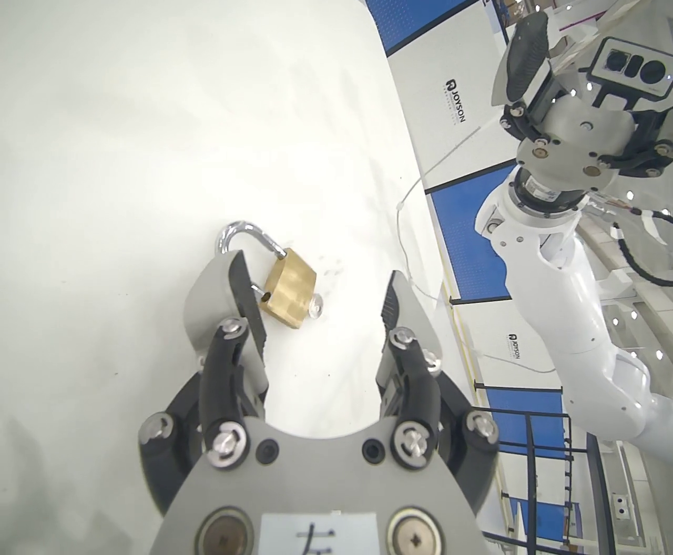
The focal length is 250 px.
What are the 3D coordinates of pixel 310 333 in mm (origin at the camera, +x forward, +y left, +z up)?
(195, 12, -43)

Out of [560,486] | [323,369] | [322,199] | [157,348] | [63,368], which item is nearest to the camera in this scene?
[63,368]

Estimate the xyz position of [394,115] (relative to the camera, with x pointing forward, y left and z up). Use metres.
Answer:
(0.435, -0.120, 0.287)

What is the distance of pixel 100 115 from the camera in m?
0.101

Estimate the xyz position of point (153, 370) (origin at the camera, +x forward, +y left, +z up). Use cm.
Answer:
(10.9, 7.7, -4.1)

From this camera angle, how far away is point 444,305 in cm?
302.3

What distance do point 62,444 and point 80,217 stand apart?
0.279 feet

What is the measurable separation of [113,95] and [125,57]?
0.079ft

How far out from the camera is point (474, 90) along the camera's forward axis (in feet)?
7.221

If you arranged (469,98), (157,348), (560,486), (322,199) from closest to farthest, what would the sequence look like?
(157,348), (322,199), (469,98), (560,486)

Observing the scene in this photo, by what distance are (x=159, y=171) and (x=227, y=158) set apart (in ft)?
0.145

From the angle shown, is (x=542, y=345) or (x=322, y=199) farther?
(x=542, y=345)

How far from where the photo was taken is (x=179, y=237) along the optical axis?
12.4 cm

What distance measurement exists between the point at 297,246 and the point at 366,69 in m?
0.336

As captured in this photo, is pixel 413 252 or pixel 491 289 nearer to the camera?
pixel 413 252

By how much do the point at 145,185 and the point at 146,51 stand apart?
7.4 cm

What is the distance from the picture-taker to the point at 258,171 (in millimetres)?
171

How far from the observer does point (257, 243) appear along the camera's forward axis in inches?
6.53

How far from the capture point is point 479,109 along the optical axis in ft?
7.376

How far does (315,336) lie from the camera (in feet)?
0.651

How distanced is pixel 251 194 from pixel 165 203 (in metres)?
0.056

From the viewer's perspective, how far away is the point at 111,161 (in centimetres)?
10.4

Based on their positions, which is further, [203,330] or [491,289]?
[491,289]
